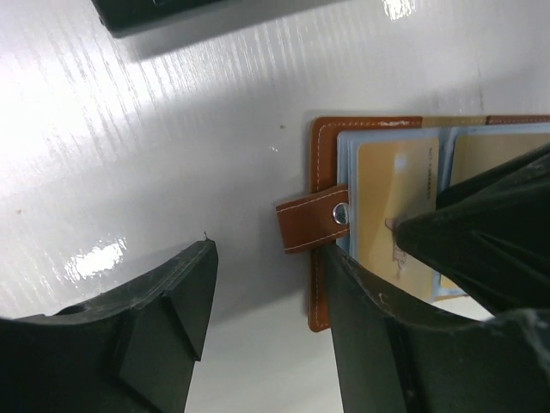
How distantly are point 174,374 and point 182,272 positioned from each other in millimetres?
29

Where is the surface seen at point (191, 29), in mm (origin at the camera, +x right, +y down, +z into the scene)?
(-33, -69, 128)

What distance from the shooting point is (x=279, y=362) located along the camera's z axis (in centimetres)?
17.9

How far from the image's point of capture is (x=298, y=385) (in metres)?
0.186

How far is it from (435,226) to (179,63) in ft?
0.399

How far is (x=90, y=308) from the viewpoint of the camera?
0.073m

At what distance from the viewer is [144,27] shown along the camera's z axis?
3.92 inches

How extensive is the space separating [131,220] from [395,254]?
0.122m

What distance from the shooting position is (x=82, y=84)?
0.123 meters

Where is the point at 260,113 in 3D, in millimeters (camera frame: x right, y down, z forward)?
(-8, -41, 143)

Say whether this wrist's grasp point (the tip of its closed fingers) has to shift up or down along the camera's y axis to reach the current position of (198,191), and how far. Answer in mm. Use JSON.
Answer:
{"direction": "up", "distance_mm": 24}

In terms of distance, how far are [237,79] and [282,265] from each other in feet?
0.285

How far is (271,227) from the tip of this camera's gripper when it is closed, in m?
0.011

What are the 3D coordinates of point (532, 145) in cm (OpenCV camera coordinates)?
(13.8, -3.5, 18.1)

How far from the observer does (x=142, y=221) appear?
141mm

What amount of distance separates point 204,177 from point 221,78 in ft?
0.134

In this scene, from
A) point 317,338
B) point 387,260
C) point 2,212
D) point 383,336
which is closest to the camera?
point 383,336

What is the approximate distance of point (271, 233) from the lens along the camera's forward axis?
0.158 m

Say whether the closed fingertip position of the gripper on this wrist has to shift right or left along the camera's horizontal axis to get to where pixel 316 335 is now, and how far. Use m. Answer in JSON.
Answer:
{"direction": "right", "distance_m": 0.025}

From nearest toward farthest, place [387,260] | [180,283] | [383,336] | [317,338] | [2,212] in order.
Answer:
[383,336] < [180,283] < [2,212] < [387,260] < [317,338]

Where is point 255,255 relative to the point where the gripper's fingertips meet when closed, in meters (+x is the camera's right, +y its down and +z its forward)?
(-0.006, 0.006, 0.010)

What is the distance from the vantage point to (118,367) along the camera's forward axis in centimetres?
6.2

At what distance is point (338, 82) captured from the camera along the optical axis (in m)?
0.148

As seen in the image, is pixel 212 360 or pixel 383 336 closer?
pixel 383 336

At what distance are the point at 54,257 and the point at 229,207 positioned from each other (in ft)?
0.243

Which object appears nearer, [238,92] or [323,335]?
[238,92]

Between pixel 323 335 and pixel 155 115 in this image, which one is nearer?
pixel 155 115
